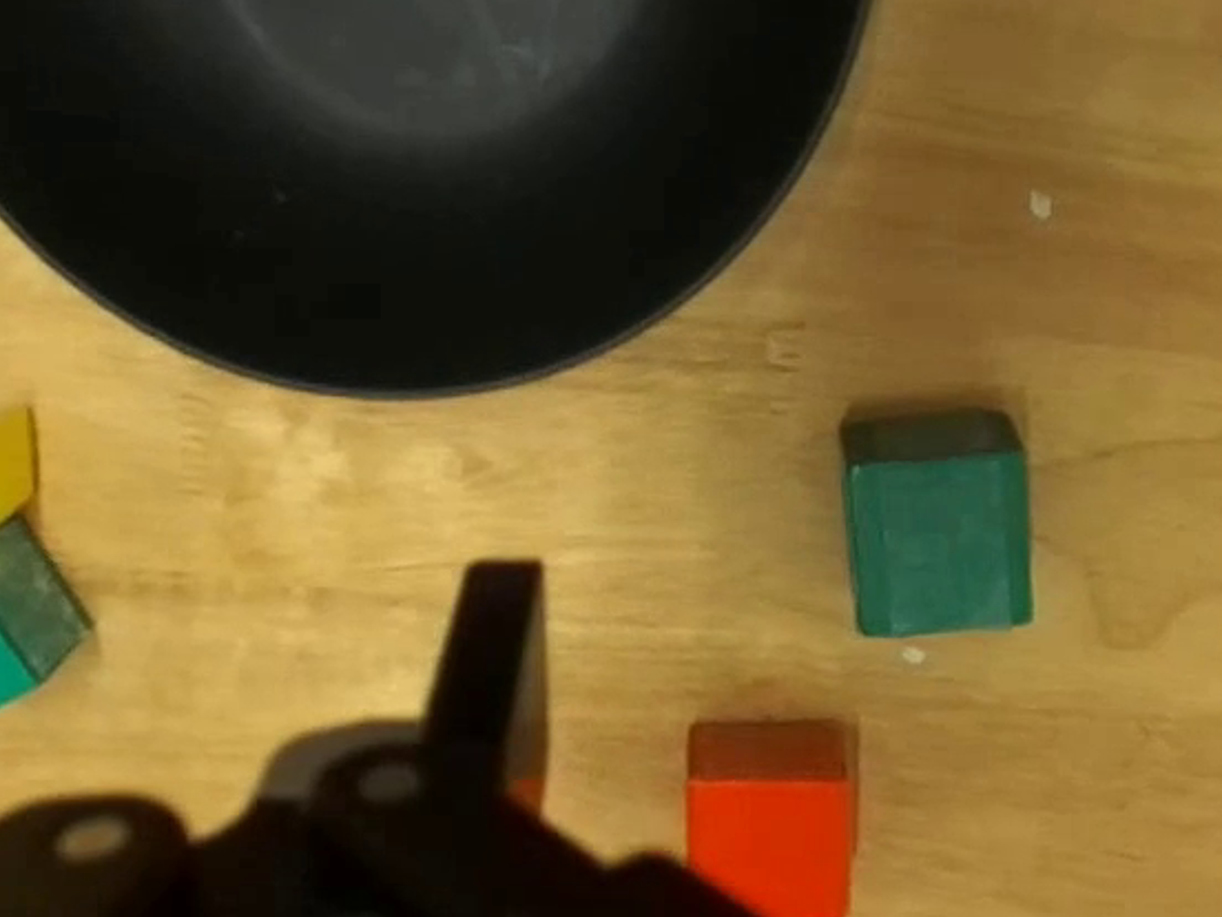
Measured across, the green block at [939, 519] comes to 4 cm.
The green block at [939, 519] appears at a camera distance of 34 cm.
